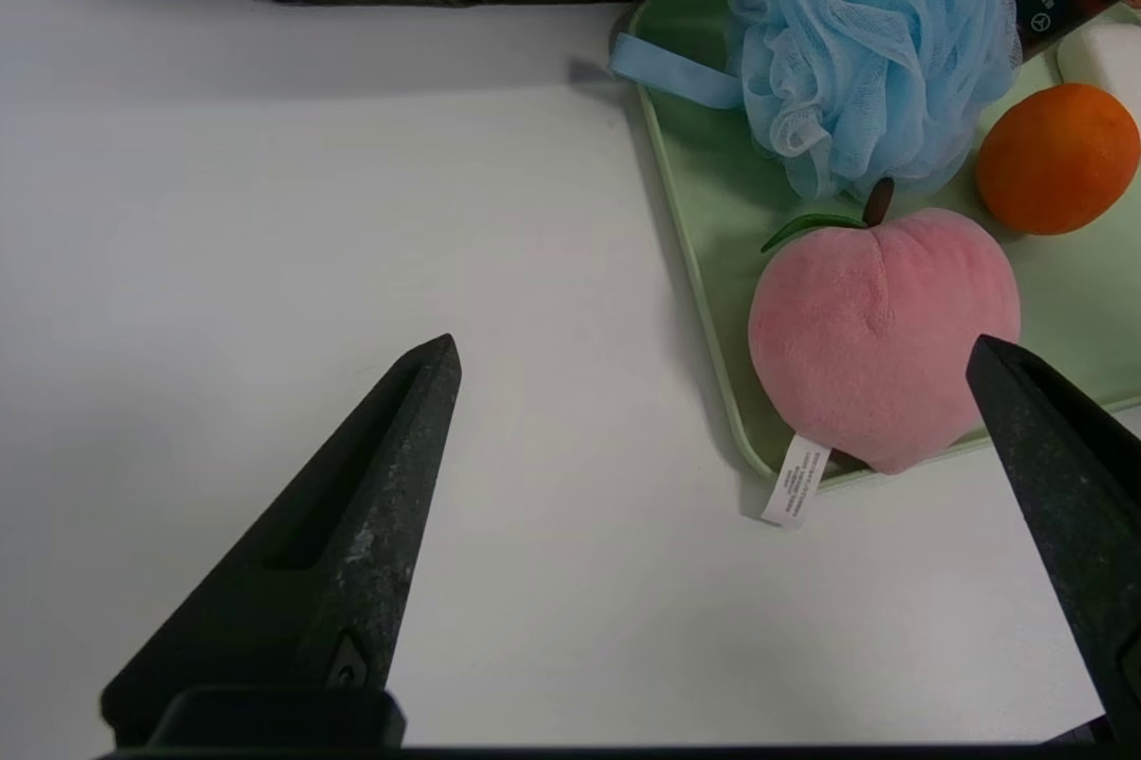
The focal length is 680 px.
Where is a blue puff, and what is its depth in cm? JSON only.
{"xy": [873, 75], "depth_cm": 27.9}
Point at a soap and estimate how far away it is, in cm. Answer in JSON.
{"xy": [1111, 59], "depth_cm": 41.6}
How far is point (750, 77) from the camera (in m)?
0.301
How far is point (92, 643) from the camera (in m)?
0.238
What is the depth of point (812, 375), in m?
0.271
